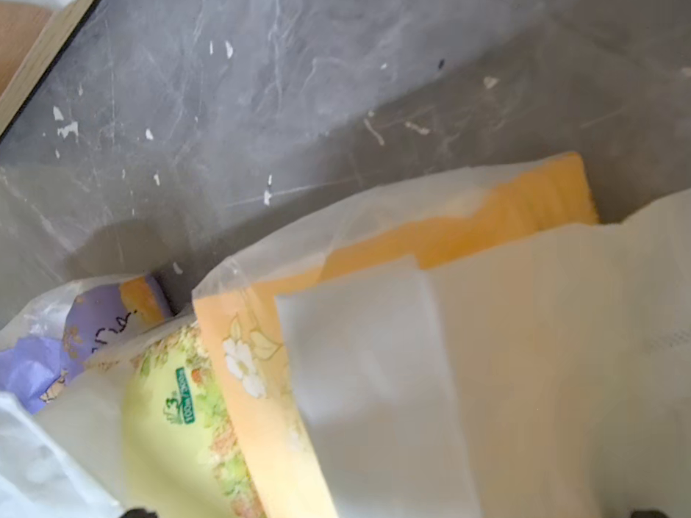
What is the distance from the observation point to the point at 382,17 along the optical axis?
0.137 metres

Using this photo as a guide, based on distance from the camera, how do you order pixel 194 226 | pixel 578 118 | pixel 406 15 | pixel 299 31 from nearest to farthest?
pixel 578 118 < pixel 406 15 < pixel 299 31 < pixel 194 226

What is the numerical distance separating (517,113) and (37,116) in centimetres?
26.7

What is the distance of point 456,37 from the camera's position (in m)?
0.125

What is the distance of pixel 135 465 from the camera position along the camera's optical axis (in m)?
0.155

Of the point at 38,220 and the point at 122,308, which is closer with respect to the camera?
the point at 122,308

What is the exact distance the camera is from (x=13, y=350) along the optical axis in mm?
225

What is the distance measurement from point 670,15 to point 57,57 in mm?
262

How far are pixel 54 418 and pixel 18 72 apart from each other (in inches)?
6.12

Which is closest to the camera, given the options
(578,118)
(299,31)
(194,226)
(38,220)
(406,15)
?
(578,118)

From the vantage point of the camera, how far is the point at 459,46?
0.125m

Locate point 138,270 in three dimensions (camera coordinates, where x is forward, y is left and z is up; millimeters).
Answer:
(257, 102, -5)

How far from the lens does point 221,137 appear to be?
0.192m

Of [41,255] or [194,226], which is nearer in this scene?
[194,226]

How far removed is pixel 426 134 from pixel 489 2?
0.113 ft

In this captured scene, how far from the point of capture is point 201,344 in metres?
0.137

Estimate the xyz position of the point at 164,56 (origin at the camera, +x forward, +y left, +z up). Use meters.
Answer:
(0.202, 0.071, 0.075)

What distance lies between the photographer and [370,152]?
15.1cm

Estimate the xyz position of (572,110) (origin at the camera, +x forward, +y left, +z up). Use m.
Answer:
(0.112, -0.054, 0.032)

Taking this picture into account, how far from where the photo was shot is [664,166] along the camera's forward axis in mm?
103

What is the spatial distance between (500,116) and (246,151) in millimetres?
98
